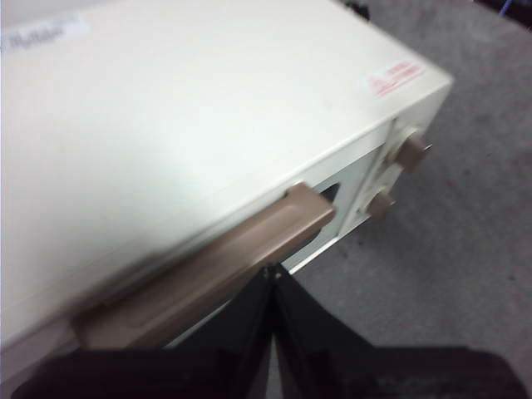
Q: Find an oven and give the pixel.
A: 192,125
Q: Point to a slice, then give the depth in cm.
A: Not in frame
